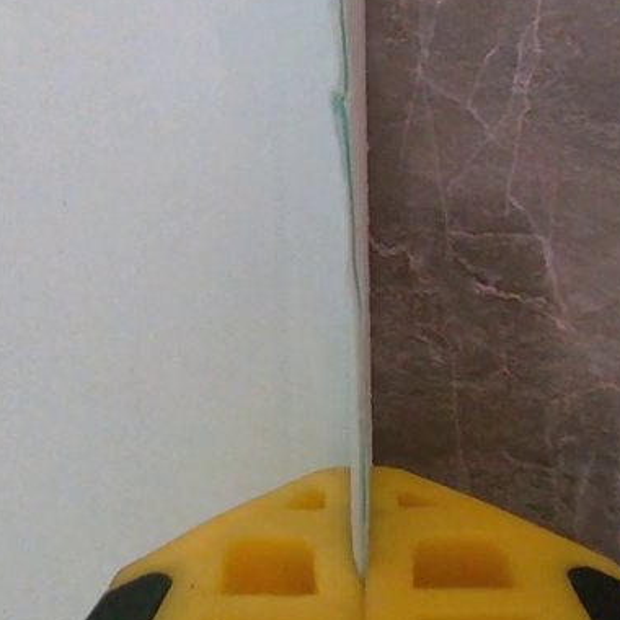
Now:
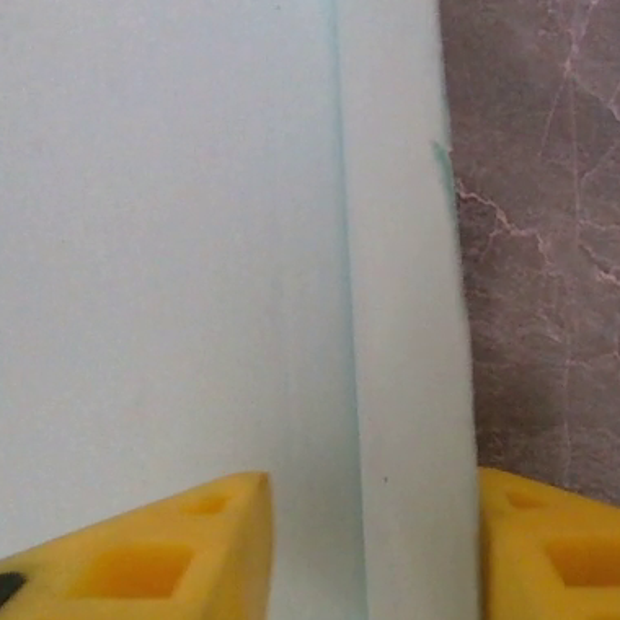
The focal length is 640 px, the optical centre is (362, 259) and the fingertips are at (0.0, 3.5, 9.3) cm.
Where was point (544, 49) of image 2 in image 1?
[392, 57]
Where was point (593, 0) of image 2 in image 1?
[437, 0]
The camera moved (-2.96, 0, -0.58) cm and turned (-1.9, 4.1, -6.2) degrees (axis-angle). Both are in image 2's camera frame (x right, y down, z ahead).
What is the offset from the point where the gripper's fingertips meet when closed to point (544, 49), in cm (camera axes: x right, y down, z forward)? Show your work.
In image 1: (392, 57)
Lens distortion: small
Corrected for the turn = (392, 57) rotated by (1.9, -4.1, 6.2) degrees = (369, 36)
Disparity in x = 369 − 544 = -175 px
Pixels from centre = 369 − 362 = 7 px
Depth = (focal length × move right − pixels from centre × move ahead) / disparity = (640 × (-2.96) − 7 × (-0.58)) / (-175) = (-1894.4 − (-4.06)) / (-175) = -1890.34 / (-175) = 10.8 cm
Right of the camera = (x − centre x) × depth / focal length = (544 − 362) × 10.8 / 640 = 3.1 cm
Down from the camera = (y − centre y) × depth / focal length = (49 − 259) × 10.8 / 640 = -3.5 cm
Offset = (right, down, depth) − fingertips = (3.1, -3.5, 10.8) − (0.0, 3.5, 9.3) = (3.1, -7.0, 1.5) cm
Between the fingers? no
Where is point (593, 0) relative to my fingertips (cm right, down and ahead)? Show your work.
In image 1: (437, 0)
Lens distortion: small
Corrected for the turn = (437, 0) rotated by (1.9, -4.1, 6.2) degrees = (420, -16)
Disparity in x = 420 − 593 = -173 px
Pixels from centre = 420 − 362 = 58 px
Depth = (focal length × move right − pixels from centre × move ahead) / disparity = (640 × (-2.96) − 58 × (-0.58)) / (-173) = (-1894.4 − (-33.64)) / (-173) = -1860.76 / (-173) = 10.8 cm
Right of the camera = (x − centre x) × depth / focal length = (593 − 362) × 10.8 / 640 = 3.9 cm
Down from the camera = (y − centre y) × depth / focal length = (0 − 259) × 10.8 / 640 = -4.4 cm
Offset = (right, down, depth) − fingertips = (3.9, -4.4, 10.8) − (0.0, 3.5, 9.3) = (3.9, -7.9, 1.5) cm
Between the fingers? no
